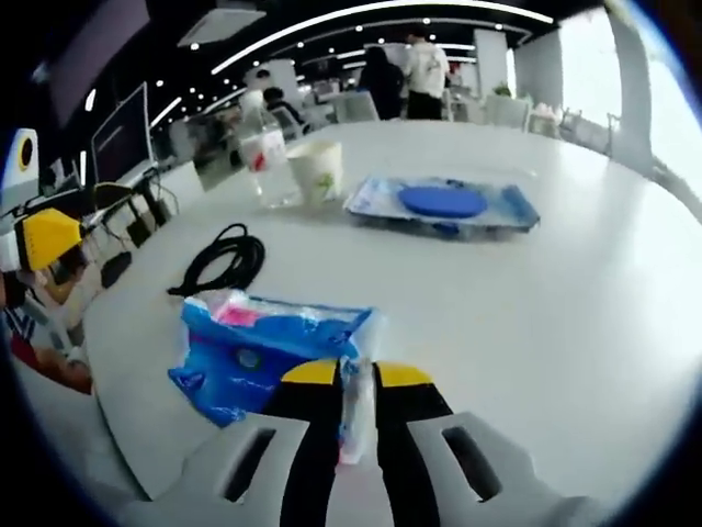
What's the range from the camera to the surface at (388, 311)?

16.0 cm

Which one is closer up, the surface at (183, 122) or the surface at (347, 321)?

the surface at (347, 321)

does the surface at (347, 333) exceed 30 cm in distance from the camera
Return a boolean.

false

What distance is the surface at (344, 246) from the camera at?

22.6 cm

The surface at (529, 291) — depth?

14.6 cm

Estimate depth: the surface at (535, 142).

52.5 cm

